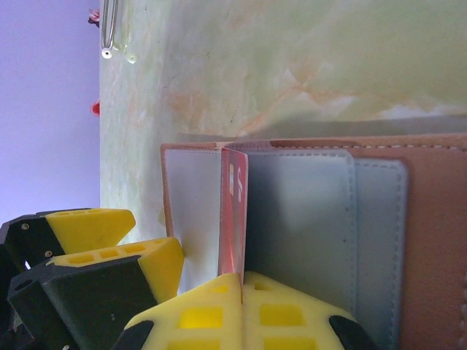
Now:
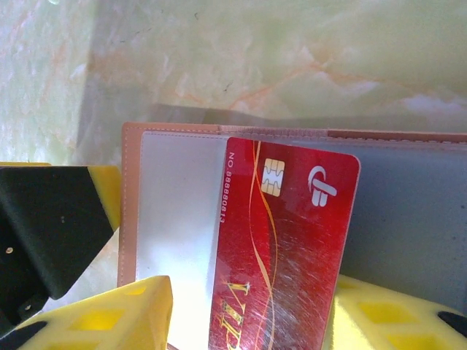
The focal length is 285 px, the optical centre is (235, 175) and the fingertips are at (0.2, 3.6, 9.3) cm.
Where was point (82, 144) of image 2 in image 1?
[145, 178]
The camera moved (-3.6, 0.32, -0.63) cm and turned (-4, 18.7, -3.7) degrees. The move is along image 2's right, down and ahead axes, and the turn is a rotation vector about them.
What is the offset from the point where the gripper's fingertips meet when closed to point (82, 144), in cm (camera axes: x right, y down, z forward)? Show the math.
In image 1: (145, 178)
Lens distortion: small
Without the rotation = (145, 178) rotated by (4, -18.7, 3.7) degrees = (27, 146)
Parallax in x = 27 − 82 = -55 px
Pixels from centre = 27 − 235 = -208 px
Depth = (focal length × move right − pixels from centre × move ahead) ÷ parallax = (285 × (-3.6) − (-208) × (-0.63)) ÷ (-55) = (-1026 − 131.04) ÷ (-55) = -1157.04 ÷ (-55) = 21.0 cm
Right of the camera ≈ -11.4 cm
Down from the camera ≈ -2.4 cm
From the fingertips = (right, down, depth) − fingertips = (-11.4, -2.4, 21.0) − (0.2, 3.6, 9.3) = (-11.6, -6.0, 11.7) cm
Between the fingers? no
